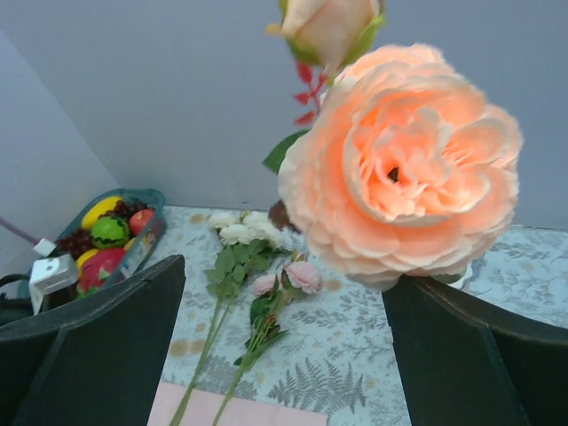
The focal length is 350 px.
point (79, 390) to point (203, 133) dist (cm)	74.9
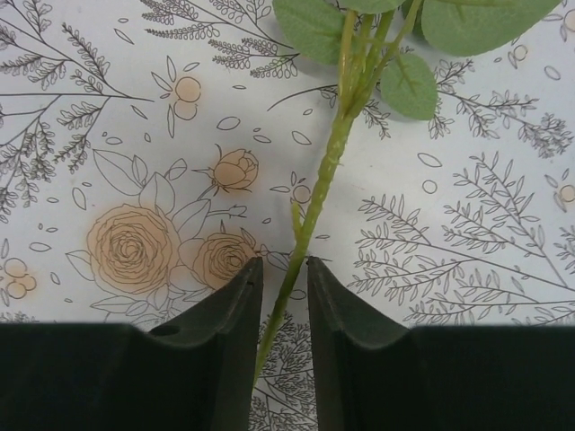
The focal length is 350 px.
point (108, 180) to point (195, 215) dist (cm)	3.9
